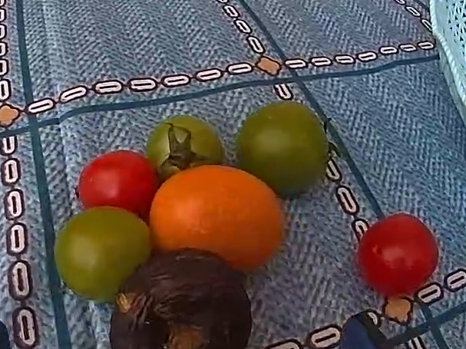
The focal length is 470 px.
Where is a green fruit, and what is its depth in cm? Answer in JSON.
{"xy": [100, 244], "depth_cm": 13.3}
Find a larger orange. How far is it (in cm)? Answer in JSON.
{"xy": [220, 209], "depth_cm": 13.6}
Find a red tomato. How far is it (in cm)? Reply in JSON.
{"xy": [399, 255], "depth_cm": 14.3}
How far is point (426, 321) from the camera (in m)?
0.15
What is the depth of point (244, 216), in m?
0.14
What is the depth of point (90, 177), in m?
0.15
